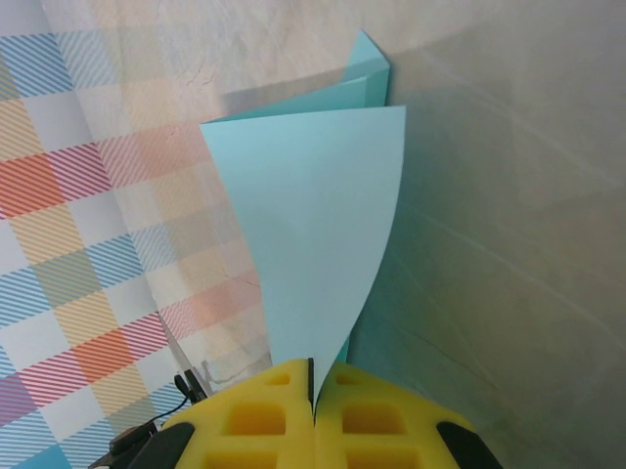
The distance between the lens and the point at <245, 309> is 20.1 centimeters.
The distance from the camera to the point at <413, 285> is 8.2 centimeters.
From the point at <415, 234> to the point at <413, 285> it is 1.3 centimeters.
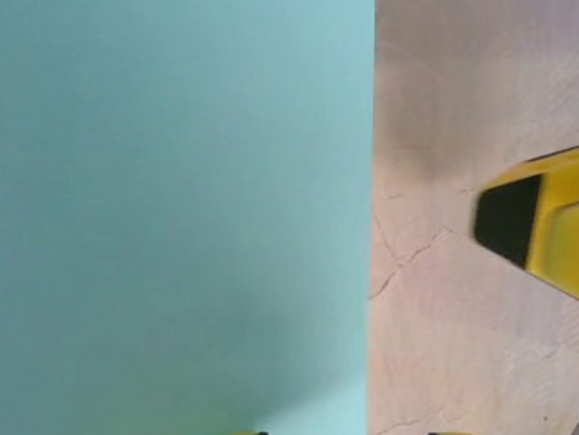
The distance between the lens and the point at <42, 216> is 10.5 centimeters.
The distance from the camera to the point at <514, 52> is 26.1 centimeters.
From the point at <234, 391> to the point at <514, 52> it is 20.8 centimeters.
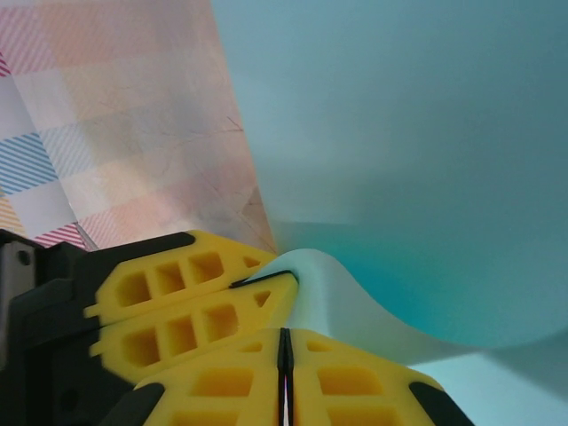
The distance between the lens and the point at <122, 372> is 9.6 centimeters.
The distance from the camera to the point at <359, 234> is 9.8 centimeters.
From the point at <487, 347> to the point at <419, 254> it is 2.7 centimeters.
